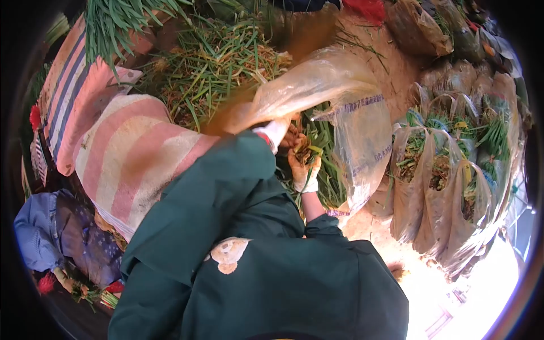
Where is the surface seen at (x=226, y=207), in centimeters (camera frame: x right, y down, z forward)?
(-7.3, 5.8, 25.7)

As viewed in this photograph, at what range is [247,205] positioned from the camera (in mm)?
315

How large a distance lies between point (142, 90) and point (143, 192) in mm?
321

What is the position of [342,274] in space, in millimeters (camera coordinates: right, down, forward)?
(82, 125, 169)

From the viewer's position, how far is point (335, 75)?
0.27 meters

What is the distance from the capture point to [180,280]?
13.7 cm

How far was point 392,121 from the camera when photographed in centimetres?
76.6

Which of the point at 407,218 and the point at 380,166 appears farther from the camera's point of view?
the point at 407,218

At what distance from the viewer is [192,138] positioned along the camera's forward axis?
28.9 centimetres

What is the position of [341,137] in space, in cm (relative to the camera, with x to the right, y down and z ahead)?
(15.2, -7.1, 36.5)

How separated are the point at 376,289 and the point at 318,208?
283 mm

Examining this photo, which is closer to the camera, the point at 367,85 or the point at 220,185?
the point at 220,185

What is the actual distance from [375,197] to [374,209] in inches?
4.44

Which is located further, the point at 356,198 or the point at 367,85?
the point at 356,198

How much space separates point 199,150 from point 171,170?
6.4 centimetres

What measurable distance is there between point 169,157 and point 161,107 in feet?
0.62

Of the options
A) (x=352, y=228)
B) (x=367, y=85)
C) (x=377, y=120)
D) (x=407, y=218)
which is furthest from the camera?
(x=352, y=228)

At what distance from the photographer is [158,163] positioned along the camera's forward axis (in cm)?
22.9

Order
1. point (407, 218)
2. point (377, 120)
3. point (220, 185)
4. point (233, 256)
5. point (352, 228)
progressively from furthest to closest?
point (352, 228)
point (407, 218)
point (377, 120)
point (220, 185)
point (233, 256)

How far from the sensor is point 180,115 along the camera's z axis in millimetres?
388

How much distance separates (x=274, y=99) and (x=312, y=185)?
0.924 ft

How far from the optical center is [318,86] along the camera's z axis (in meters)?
0.24

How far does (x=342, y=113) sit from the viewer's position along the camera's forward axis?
1.177 feet
